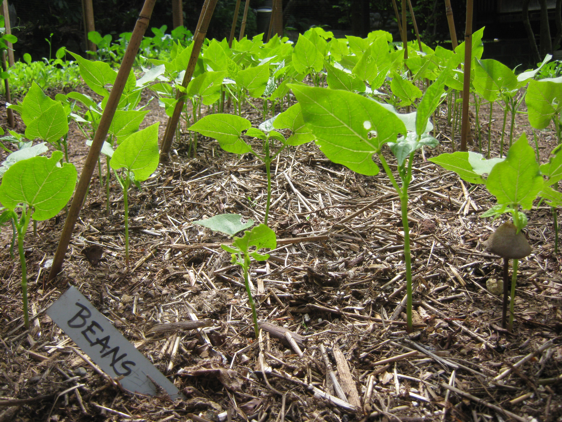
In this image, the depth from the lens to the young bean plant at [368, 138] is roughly 0.357 m.
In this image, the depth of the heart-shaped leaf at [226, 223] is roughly 0.404 m.
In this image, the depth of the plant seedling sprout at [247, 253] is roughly 0.379 m.
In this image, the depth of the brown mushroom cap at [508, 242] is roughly 0.347 m.
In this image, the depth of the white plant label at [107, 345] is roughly 0.364 m.
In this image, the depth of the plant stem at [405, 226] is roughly 0.361 m.
